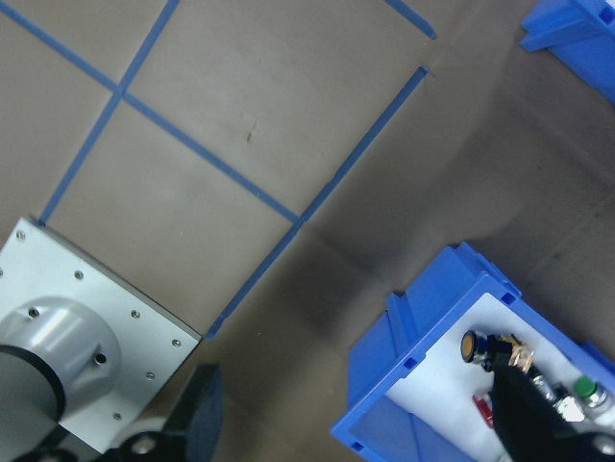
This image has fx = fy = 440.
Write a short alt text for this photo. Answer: A wrist camera looks down at a brown surface with blue grid lines, a metal mount and a blue bin of small items.
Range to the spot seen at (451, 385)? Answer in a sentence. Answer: From the lens, the spot seen at (451, 385) is about 509 mm away.
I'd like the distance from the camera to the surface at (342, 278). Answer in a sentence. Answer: In camera coordinates, the surface at (342, 278) has a depth of 516 mm.
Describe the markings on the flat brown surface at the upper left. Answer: blue lines forming a grid
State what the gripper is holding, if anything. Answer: nothing visible
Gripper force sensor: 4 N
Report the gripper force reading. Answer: 4 N
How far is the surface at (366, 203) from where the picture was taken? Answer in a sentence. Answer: The image puts the surface at (366, 203) at a depth of 490 mm.
